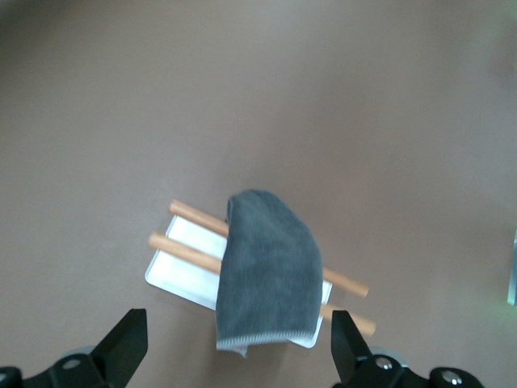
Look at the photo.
The towel at pixel [266, 276]: still ahead of the fingertips after they advance 6 cm in the direction they face? Yes or no? yes
can u tell if the towel at pixel [266, 276] is left or right of gripper right
What's the distance from the claw tips to the rack at pixel [182, 276], in centimetres? roughly 25.4 cm
